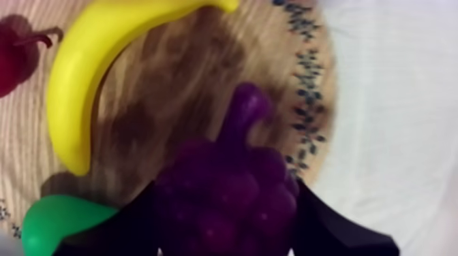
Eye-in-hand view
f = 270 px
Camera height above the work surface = 7 inches
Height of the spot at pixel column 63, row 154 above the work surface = 1 inch
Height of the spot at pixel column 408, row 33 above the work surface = 0 inches
